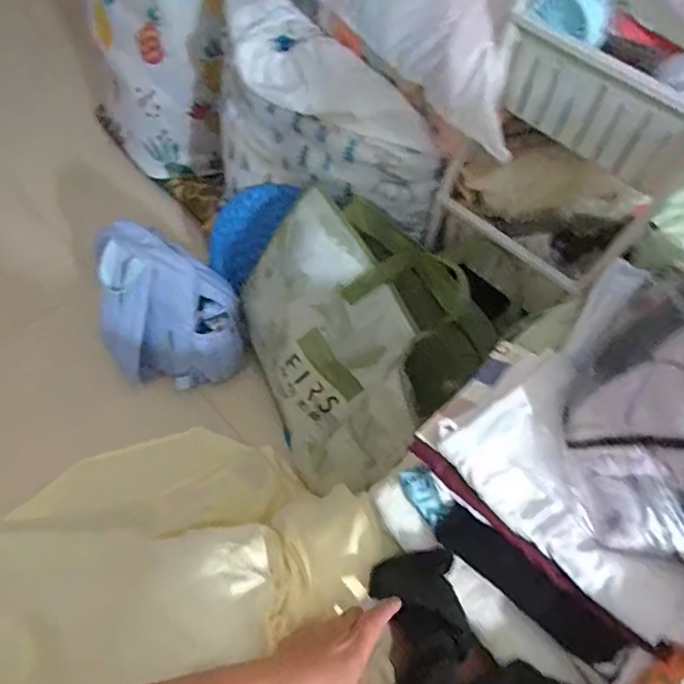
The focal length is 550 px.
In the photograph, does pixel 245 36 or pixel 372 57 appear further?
pixel 245 36

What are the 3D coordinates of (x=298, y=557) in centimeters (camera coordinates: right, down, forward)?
(-4.4, 21.6, 55.1)

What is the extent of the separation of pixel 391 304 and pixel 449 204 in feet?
0.589

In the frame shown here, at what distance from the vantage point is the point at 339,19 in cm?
81.5

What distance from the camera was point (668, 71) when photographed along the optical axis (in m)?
0.551

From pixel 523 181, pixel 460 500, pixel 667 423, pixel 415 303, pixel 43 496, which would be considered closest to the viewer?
pixel 667 423

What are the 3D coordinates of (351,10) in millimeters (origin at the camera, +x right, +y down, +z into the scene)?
(14, -477, 789)

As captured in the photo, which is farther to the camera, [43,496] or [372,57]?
[43,496]

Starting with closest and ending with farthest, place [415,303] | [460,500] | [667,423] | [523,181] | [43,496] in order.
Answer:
[667,423]
[460,500]
[523,181]
[415,303]
[43,496]

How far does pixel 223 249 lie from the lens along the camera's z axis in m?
1.124

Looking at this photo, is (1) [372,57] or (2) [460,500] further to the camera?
(1) [372,57]

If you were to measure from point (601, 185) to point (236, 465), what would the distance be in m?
0.754

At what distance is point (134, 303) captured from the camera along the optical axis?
0.968 m

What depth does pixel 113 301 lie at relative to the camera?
3.125 feet

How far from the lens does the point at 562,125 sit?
2.162 feet

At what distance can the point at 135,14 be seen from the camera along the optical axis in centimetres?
116.8

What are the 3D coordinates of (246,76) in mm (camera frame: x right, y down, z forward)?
(-152, -421, 870)

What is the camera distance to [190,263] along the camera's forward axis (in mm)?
968

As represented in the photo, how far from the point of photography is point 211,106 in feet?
4.018

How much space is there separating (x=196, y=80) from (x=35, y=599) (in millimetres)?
1034

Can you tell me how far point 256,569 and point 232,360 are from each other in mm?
612

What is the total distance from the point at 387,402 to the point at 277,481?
0.911 ft

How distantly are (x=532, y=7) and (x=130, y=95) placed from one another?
1.010m
